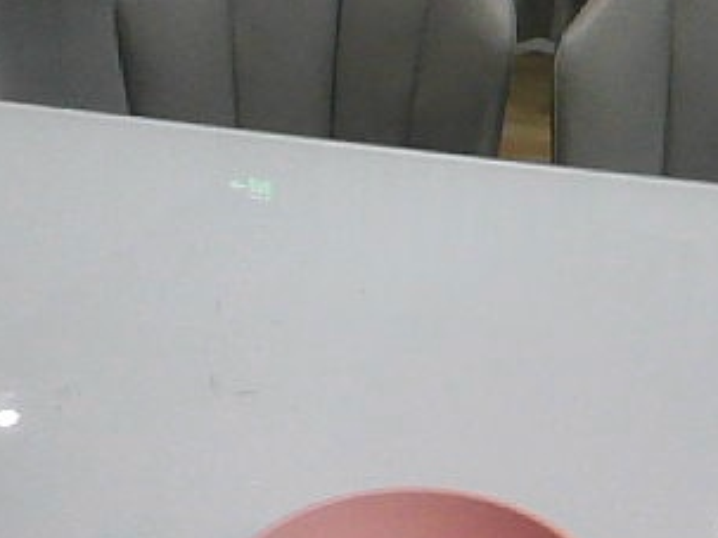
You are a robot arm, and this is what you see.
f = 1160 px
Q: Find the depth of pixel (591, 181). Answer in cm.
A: 87.9
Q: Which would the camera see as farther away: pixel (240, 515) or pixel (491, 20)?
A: pixel (491, 20)
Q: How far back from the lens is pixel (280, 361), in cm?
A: 64.2
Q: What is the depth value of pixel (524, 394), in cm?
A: 60.3
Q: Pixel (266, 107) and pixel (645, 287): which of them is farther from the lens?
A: pixel (266, 107)
